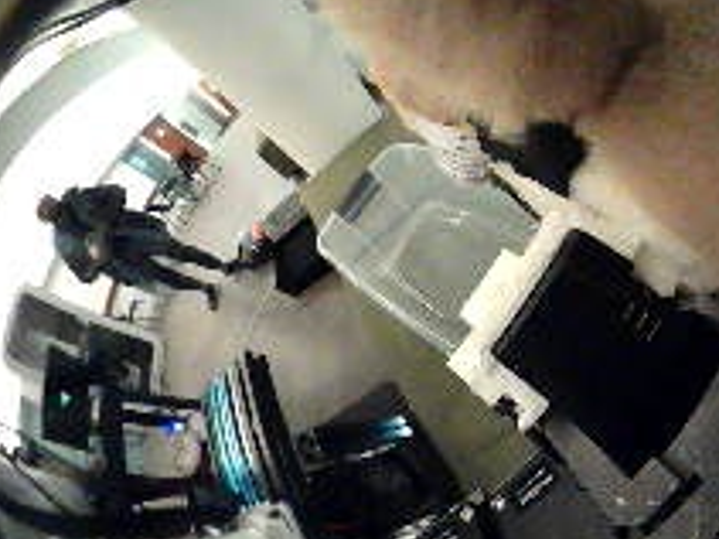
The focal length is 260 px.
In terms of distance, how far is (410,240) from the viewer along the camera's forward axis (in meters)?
0.64

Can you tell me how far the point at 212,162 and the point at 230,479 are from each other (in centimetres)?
674.1

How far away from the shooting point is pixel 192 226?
4350 mm

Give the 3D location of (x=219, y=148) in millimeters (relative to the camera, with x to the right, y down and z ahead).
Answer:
(-3477, -2988, 5692)

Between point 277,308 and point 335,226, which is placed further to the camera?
point 277,308

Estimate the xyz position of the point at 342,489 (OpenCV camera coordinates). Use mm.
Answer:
(-77, 602, 552)

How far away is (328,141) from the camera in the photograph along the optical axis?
134.5 cm

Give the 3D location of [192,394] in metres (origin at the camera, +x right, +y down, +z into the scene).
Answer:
(-1.635, 1.087, 2.032)

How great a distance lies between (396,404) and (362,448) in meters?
0.24

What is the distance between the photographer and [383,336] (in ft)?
1.94

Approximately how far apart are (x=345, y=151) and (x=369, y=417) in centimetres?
103.1

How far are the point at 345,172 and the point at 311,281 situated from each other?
772 mm

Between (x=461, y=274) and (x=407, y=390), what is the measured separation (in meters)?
0.28

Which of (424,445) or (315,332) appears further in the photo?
(315,332)

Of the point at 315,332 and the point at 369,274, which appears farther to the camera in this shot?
the point at 315,332

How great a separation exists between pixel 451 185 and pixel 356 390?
0.98 meters

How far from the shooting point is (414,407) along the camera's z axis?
1.548ft

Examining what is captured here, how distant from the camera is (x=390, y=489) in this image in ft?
1.63

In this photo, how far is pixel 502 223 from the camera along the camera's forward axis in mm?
500

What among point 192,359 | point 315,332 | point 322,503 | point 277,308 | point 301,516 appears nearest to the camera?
point 301,516

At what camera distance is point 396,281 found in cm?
61.0

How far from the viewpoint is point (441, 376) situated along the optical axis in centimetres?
46.3

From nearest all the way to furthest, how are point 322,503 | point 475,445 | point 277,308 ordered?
1. point 475,445
2. point 322,503
3. point 277,308
